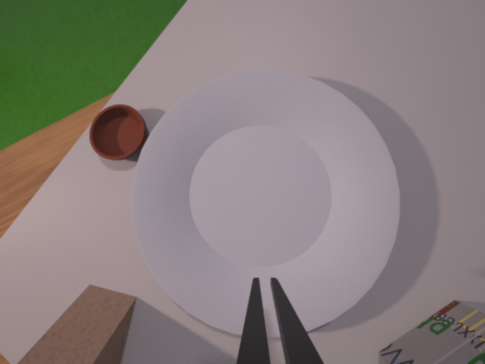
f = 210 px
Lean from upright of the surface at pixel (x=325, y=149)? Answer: around 69°
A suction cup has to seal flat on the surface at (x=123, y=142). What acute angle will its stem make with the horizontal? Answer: around 90°
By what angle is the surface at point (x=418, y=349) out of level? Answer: around 90°
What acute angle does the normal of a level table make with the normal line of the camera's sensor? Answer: around 10°
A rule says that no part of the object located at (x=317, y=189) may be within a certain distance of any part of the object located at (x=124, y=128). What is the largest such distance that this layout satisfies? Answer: around 0.3 inches
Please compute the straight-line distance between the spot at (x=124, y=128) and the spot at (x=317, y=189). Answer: around 7.2 inches
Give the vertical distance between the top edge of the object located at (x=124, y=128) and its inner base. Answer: around 0.4 inches
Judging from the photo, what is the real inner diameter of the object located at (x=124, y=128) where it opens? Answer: around 1.8 inches
